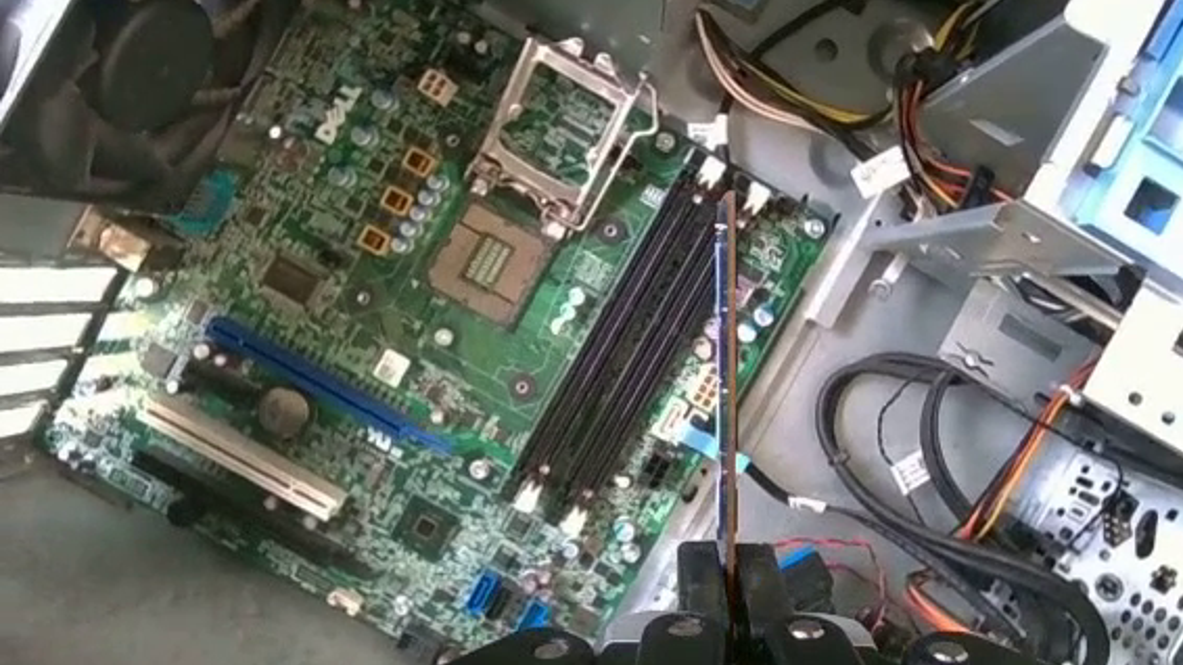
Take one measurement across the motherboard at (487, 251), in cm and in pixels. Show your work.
Real span ≈ 24.9 cm
Endpoints: (303, 588), (592, 60)
Span in the image = √((592 - 303)² + (588 - 60)²) = 602 px
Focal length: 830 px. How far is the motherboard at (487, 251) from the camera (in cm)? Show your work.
Distance from the camera = focal length × real span / span in the image = 830 × 24.9 / 602 = 34.3 cm
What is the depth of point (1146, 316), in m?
0.208
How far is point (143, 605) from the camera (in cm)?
29.4
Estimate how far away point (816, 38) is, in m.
0.357
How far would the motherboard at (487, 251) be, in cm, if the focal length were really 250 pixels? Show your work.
Distance from the camera = focal length × real span / span in the image = 250 × 24.9 / 602 = 10.3 cm
